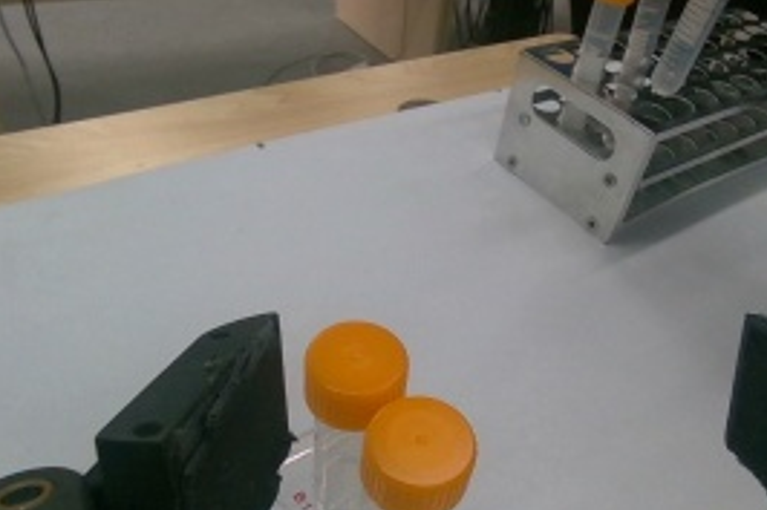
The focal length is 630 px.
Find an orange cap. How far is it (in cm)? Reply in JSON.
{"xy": [419, 445], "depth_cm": 11.2}
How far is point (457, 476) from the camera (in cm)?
10.9
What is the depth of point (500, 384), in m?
0.283
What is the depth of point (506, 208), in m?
0.376
